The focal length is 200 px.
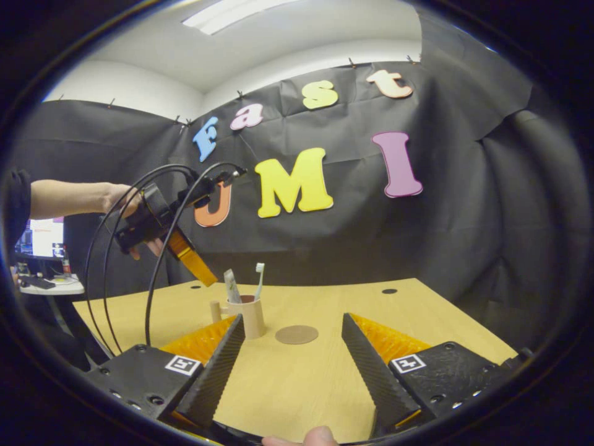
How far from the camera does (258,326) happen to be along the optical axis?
35.6 cm

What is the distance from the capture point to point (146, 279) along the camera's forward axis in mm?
959

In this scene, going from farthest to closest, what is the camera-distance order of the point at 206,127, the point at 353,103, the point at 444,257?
the point at 206,127, the point at 353,103, the point at 444,257

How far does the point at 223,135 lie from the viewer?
44.23 inches

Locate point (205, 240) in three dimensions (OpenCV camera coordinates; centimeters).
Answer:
(-49.9, 10.3, 99.9)

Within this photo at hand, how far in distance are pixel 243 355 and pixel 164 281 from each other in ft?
3.93

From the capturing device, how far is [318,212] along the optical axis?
777 millimetres

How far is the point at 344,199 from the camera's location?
2.424ft

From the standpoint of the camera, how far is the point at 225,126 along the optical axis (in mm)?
1131

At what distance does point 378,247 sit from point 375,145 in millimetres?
462

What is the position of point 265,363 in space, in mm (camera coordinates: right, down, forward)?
(-51, 263, 247)

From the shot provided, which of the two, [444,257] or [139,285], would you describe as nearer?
[444,257]

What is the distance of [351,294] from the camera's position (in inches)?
23.25

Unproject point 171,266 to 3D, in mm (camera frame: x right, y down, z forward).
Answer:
(-867, 331, 1142)

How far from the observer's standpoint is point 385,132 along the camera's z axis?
68.9 centimetres

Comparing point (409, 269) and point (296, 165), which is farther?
point (296, 165)

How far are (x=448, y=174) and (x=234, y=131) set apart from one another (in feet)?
3.88

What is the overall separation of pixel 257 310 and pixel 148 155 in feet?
5.09

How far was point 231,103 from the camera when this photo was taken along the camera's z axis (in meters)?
1.15

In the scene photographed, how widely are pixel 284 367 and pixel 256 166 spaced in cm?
91.5

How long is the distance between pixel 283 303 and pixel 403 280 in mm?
445

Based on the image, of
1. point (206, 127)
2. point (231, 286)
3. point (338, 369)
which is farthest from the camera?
point (206, 127)

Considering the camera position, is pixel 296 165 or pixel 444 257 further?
pixel 296 165
